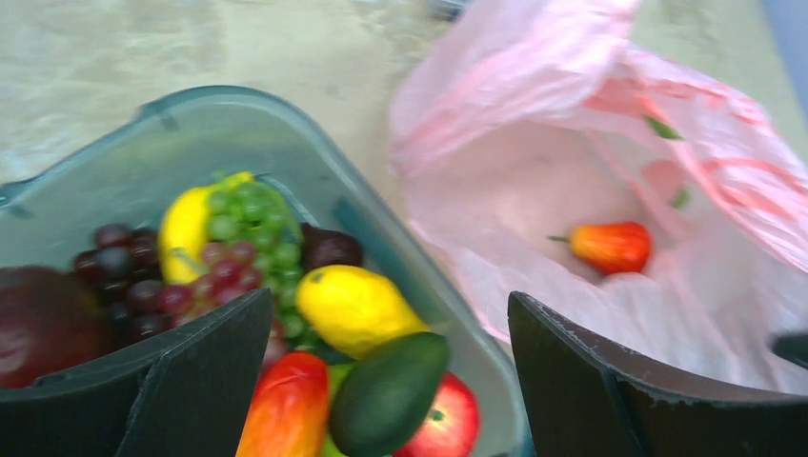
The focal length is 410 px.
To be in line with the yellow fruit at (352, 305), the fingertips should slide 3 centimeters left.
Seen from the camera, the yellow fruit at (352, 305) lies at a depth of 27 centimeters.
